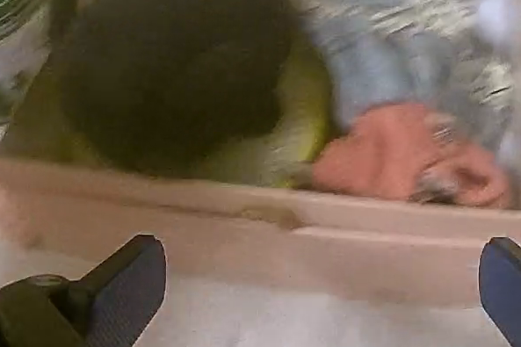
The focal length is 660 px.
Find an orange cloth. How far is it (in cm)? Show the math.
Pixel: (392, 168)
Edges: (327, 146), (495, 159)
Size in the image = √((495 − 327)² + (159 − 146)²) = 169 px
Physical size ≈ 5.9 cm
Distance from the camera = focal length × physical size ÷ size in the image = 660 × 5.9 ÷ 169 = 23.0 cm
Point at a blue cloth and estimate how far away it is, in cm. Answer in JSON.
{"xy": [401, 45], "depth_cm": 24.6}
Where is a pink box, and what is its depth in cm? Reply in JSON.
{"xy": [278, 229], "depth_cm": 20.8}
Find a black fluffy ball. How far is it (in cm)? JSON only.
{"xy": [181, 54], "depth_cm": 20.0}
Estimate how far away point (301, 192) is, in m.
0.198
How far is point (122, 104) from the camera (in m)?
0.205
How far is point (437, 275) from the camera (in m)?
0.216
